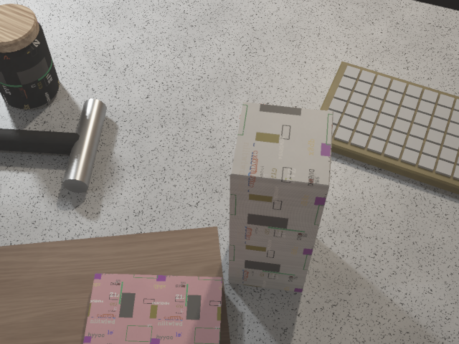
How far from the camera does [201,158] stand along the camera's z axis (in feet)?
2.27

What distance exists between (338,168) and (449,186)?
11.9 centimetres

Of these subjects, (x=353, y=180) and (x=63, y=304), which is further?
(x=353, y=180)

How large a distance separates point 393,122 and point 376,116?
0.068 feet

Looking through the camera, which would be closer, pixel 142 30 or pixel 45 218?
pixel 45 218

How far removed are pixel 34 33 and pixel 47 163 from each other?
0.14 meters

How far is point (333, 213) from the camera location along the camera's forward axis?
0.65m

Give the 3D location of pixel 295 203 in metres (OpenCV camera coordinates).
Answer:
(0.050, 0.024, 0.471)

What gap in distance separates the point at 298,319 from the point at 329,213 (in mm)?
123

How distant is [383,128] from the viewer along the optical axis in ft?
2.29

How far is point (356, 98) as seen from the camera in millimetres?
723

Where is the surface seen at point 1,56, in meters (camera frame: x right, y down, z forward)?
(-0.241, -0.123, 0.656)

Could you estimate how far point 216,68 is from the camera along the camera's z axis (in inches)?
30.36

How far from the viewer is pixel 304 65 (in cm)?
77.5

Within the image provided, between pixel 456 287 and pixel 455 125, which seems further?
pixel 455 125

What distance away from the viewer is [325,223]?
0.65m

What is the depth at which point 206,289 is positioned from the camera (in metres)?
0.58

